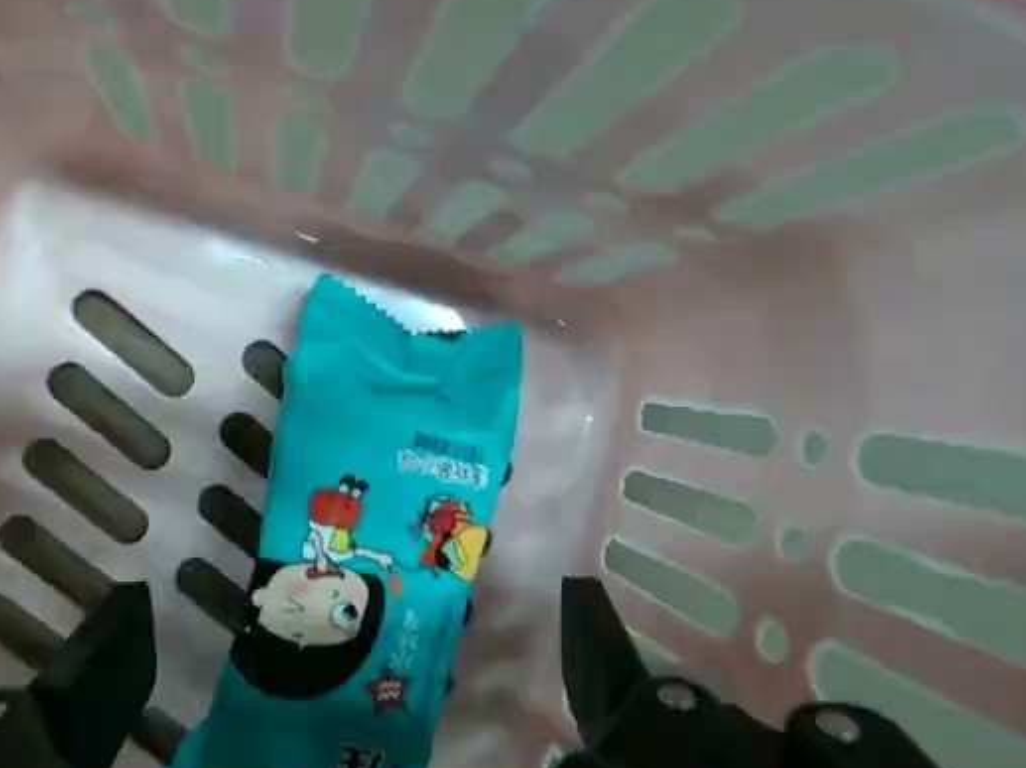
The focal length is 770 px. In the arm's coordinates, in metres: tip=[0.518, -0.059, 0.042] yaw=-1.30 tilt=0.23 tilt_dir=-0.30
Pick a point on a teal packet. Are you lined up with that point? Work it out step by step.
Teal packet: pixel (366, 538)
Where the gripper would land: (363, 591)
Gap right in the image ≈ 0.000 m
Gap up in the image ≈ 0.011 m
Image right, in the arm's axes = (cos(yaw), sin(yaw)) = (cos(-1.30), sin(-1.30)) = (0.267, -0.964)
Image up, in the arm's axes = (-sin(yaw), cos(yaw)) = (0.964, 0.267)
Move = gap right · image right + gap up · image up = 0.000 · (0.267, -0.964) + 0.011 · (0.964, 0.267) = (0.011, 0.003) m
Goal = tip + move = (0.518, -0.059) + (0.011, 0.003) = (0.529, -0.056) m
Length of the move = √(0.011² + 0.003²) = 0.011 m
Lined up (within 0.02 m)? 0.011 < 0.02, so yes
